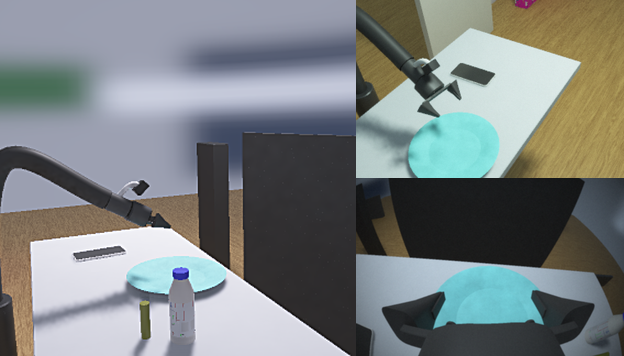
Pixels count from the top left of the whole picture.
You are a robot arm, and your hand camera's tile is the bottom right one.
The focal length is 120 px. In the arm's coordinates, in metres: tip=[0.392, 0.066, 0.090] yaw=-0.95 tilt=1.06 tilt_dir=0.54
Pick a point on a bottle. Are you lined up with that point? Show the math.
Bottle: at (598, 328)
Spot straight below the gripper: (477, 326)
Offset right in the picture ≈ 0.283 m
Offset up in the picture ≈ -0.060 m
Picture right, in the arm's axes = (cos(yaw), sin(yaw)) = (cos(-0.95), sin(-0.95)) = (0.582, -0.813)
Picture up, in the arm's axes = (-sin(yaw), cos(yaw)) = (0.813, 0.582)
Move = offset right × picture right + offset up × picture up = 0.283 × (0.582, -0.813) + (-0.060) × (0.813, 0.582) = (0.116, -0.265) m
Goal = tip + move = (0.392, 0.066) + (0.116, -0.265) = (0.508, -0.199) m
Length of the move = √(0.116² + (-0.265)²) = 0.289 m
Lined up (within 0.02 m)? 0.289 ≥ 0.02, so no
